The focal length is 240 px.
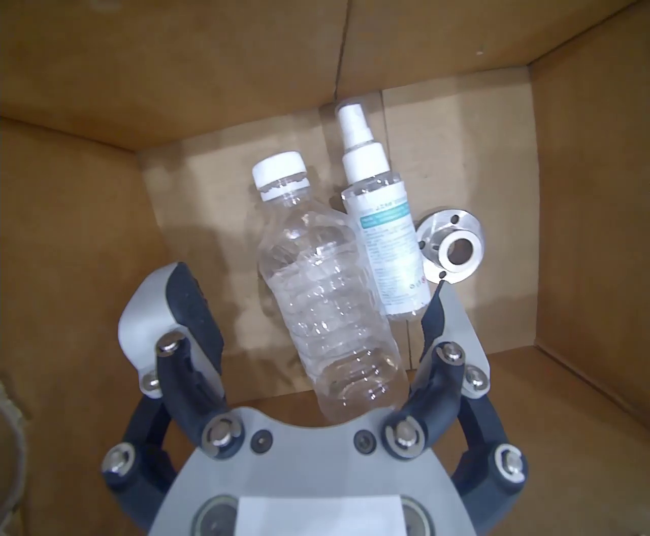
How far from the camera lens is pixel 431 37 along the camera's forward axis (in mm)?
105

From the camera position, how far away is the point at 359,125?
144 mm

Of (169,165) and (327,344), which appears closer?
(327,344)

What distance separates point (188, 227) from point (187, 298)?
0.102 metres

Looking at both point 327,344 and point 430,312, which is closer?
point 430,312

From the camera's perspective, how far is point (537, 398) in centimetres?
14.5

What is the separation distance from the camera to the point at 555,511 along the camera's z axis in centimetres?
9.1

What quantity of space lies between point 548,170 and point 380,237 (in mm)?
120

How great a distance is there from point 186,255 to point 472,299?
220mm

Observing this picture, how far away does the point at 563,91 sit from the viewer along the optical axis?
120 millimetres

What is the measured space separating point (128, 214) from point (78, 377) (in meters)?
0.103

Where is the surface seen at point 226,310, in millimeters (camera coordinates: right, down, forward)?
(-72, 32, 194)

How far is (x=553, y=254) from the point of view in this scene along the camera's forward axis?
16.4 cm

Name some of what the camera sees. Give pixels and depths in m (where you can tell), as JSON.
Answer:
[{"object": "brown cardboard box", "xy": [151, 75], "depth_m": 0.092}, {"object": "spray bottle", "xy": [385, 229], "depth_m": 0.148}, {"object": "clear plastic bottle", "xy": [325, 283]}, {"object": "flange", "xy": [448, 246], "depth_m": 0.166}]

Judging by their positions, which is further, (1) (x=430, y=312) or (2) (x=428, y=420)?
(1) (x=430, y=312)

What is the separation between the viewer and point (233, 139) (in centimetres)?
16.5

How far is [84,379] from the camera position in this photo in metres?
0.112

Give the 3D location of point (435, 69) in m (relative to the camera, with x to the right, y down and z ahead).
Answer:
(0.071, -0.121, 0.138)
